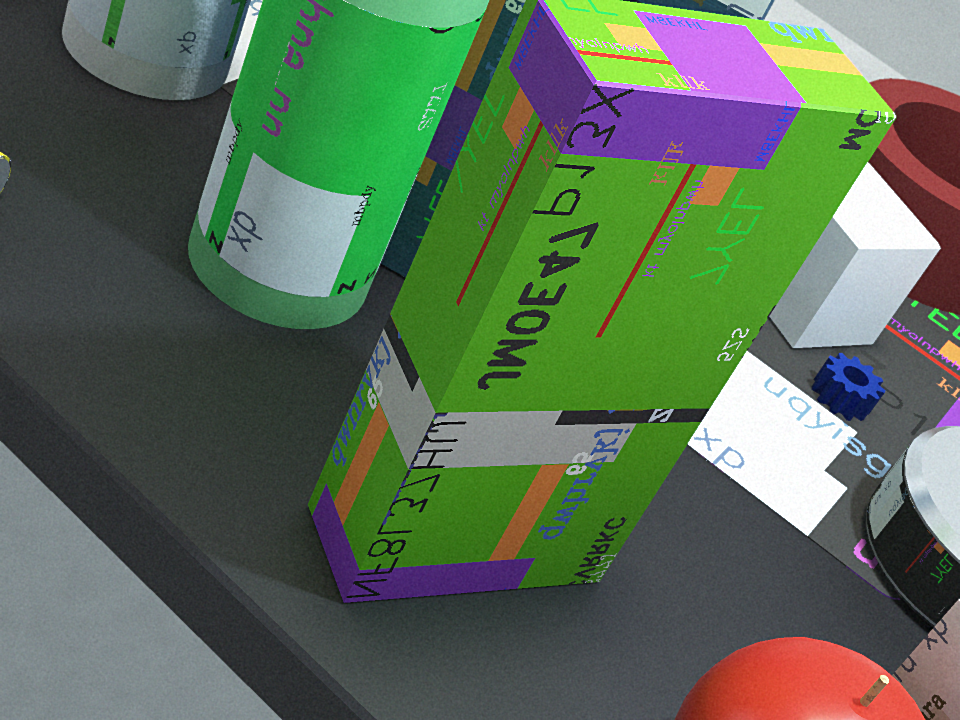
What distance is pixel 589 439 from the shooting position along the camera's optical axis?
42.9cm

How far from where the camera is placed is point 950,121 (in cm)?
73.3

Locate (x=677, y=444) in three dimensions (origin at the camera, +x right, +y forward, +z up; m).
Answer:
(0.057, 0.446, -0.024)

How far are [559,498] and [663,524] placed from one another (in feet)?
0.28

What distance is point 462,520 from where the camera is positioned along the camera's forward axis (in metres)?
0.43

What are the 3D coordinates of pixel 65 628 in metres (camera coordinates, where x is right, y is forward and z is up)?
(-0.376, 1.414, -0.244)

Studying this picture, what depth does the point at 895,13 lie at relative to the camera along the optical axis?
3.23 m

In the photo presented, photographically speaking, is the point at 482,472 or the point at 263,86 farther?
the point at 263,86

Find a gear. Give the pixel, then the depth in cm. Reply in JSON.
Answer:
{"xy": [848, 387], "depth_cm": 59.4}

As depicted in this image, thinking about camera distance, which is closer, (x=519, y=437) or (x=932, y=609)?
(x=519, y=437)

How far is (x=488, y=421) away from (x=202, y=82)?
0.25 metres

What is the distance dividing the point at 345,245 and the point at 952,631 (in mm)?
219

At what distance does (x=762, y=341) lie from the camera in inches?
24.35

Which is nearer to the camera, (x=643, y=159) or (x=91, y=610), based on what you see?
(x=643, y=159)

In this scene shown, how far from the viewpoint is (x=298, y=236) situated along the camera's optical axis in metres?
0.50

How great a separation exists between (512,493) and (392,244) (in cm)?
15.3

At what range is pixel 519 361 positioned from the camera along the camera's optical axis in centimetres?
39.3

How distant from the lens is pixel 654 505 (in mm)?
524
